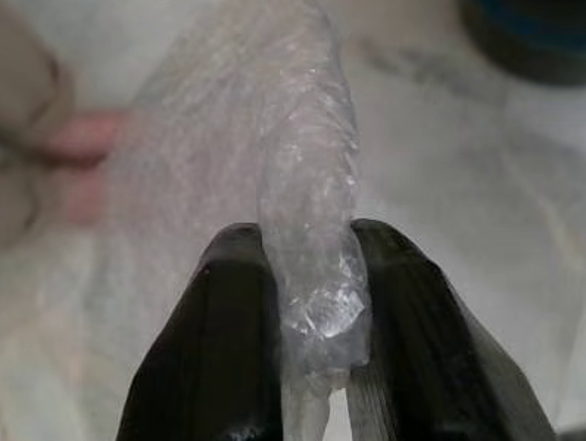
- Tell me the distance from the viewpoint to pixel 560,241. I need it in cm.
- Around 64.7 cm.
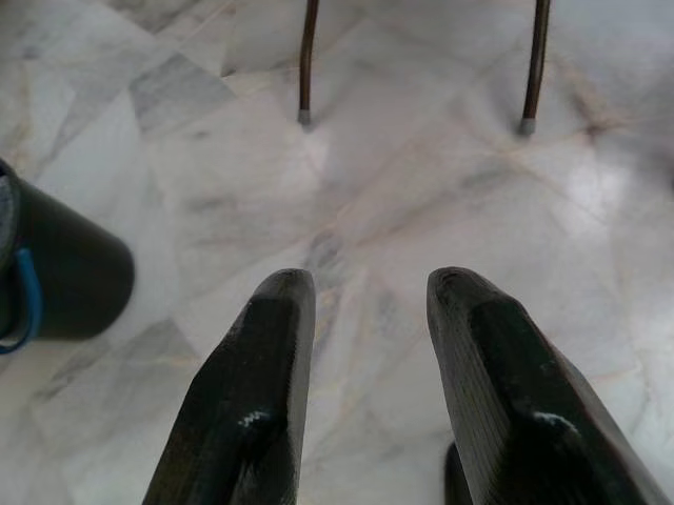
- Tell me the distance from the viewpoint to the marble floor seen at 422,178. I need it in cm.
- Around 79.8 cm.
